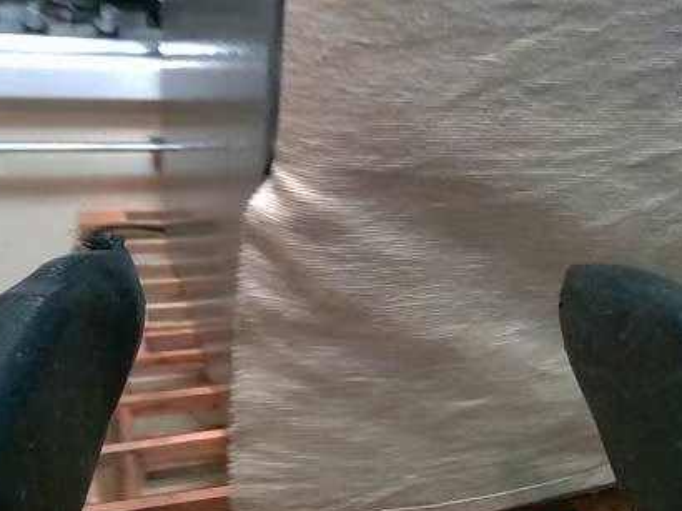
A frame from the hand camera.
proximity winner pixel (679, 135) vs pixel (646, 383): pixel (646, 383)
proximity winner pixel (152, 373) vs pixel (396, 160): pixel (396, 160)
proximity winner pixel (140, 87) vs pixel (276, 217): pixel (276, 217)
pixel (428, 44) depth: 260 millimeters
